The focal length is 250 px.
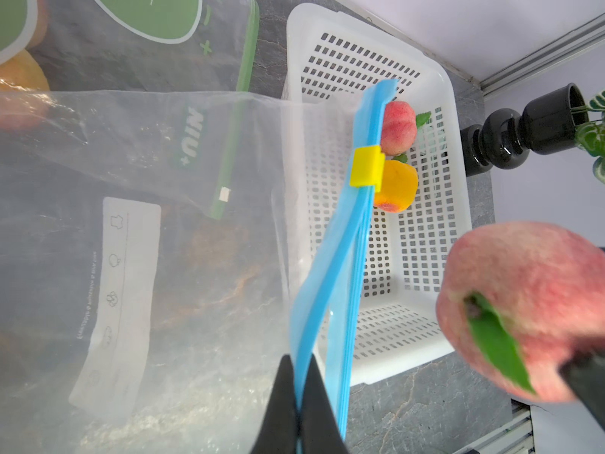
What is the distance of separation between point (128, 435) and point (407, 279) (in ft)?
1.25

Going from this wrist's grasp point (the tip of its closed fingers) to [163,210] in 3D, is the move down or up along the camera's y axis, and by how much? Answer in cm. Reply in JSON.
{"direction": "up", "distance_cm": 6.5}

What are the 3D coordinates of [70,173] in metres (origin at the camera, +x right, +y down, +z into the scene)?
(-0.213, -0.046, 0.223)

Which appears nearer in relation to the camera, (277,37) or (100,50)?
(100,50)

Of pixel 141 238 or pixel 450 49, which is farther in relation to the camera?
pixel 450 49

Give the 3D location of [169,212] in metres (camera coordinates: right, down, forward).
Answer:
(-0.141, -0.014, 0.262)

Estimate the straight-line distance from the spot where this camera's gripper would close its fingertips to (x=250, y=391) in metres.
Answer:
0.23

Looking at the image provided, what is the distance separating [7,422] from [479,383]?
67.0 centimetres

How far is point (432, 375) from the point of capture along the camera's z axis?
443mm

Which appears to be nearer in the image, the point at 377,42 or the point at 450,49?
the point at 377,42

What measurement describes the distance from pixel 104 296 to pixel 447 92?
1.539ft

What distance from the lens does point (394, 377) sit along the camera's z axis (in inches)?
15.69

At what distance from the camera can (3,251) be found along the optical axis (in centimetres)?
19.7

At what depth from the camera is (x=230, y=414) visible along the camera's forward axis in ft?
0.90

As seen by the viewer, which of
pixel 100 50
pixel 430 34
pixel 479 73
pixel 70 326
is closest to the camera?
pixel 70 326

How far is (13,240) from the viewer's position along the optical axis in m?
0.20

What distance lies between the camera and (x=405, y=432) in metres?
0.40

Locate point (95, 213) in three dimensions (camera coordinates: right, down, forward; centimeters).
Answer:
(-19.5, -1.2, 23.0)

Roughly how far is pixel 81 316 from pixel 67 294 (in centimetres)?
2.2

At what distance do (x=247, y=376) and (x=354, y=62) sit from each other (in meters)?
0.37

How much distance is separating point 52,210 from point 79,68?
0.13 meters

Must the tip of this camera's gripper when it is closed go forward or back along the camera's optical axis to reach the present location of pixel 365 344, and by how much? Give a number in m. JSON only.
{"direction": "forward", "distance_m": 0.184}

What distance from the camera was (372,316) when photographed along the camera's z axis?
13.55 inches

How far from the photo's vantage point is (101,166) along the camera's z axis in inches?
9.28

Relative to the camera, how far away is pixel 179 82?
279mm

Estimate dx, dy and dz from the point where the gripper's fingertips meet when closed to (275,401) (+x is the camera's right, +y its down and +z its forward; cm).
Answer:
(-0.3, -0.4, -2.4)

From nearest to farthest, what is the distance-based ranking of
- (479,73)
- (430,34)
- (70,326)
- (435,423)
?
(70,326) → (435,423) → (430,34) → (479,73)
